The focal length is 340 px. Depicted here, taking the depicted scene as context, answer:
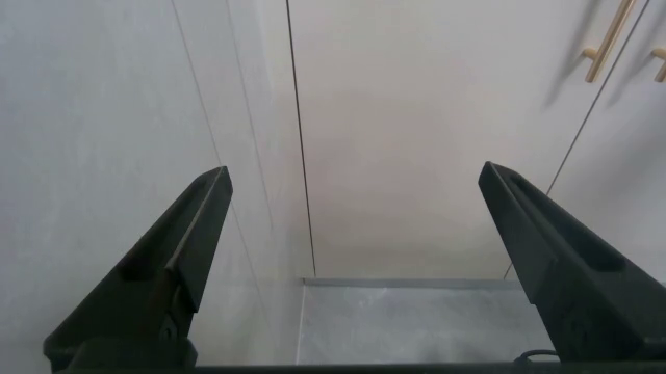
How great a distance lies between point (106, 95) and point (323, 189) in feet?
1.331

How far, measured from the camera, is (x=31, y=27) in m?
0.117

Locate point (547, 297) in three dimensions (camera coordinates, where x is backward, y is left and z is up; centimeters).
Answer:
(-8.5, -5.5, -2.7)

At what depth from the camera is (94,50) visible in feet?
0.465

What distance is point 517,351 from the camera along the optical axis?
695mm

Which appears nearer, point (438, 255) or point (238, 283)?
point (238, 283)

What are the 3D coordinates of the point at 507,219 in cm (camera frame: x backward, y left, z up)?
(-10.4, -5.4, -0.9)

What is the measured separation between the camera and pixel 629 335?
62 mm

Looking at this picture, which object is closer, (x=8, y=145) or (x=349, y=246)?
(x=8, y=145)

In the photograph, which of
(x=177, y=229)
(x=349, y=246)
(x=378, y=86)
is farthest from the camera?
(x=349, y=246)

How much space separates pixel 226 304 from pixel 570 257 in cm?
27.3

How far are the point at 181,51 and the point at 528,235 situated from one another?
0.207 meters

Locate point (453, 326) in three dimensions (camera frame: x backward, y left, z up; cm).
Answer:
(-73.7, -26.5, -29.7)

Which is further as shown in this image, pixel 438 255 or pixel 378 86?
pixel 438 255

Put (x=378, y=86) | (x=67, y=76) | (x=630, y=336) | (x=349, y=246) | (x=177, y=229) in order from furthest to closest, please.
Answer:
(x=349, y=246)
(x=378, y=86)
(x=67, y=76)
(x=177, y=229)
(x=630, y=336)

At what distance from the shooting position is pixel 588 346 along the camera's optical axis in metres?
0.072

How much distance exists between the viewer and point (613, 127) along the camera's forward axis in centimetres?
46.2

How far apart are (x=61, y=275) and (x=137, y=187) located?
0.054 meters

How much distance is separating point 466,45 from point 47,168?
0.410m

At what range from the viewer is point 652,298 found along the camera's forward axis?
68 millimetres

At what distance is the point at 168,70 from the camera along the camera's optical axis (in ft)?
0.626

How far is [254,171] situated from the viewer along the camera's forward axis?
0.361 m
